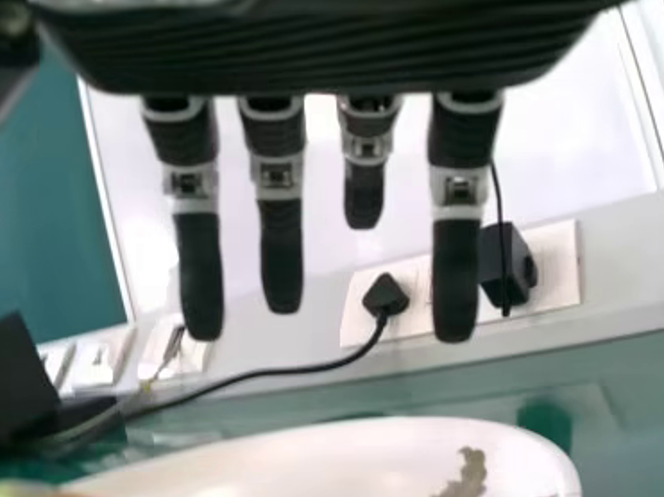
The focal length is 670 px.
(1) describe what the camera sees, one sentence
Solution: A black and grey robot hand with its fingers pointing down is in front of a pale wall with power sockets and black cables, with part of a white rounded object at the bottom of the frame.
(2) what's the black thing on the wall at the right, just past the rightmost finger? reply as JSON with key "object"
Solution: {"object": "black power adapter"}
(3) Length of the straight line joining the plate at (x=484, y=488) and pixel (x=255, y=462), in centimeters? Return JSON.
Solution: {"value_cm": 15.1}
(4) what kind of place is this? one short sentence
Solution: It looks like an indoor workspace beside a wall with power sockets.
(5) How far apart, point to point, are pixel (x=13, y=395) and pixel (x=122, y=297), in centimeters? Return JSON.
Solution: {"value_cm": 30.3}
